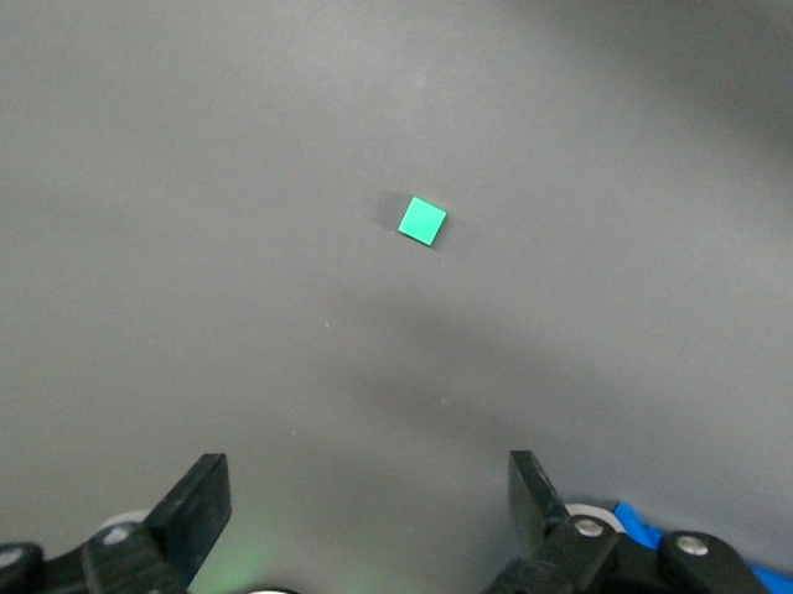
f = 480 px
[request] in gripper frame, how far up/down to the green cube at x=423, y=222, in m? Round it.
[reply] up 0.11 m
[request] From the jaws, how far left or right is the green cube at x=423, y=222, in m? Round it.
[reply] right 0.03 m
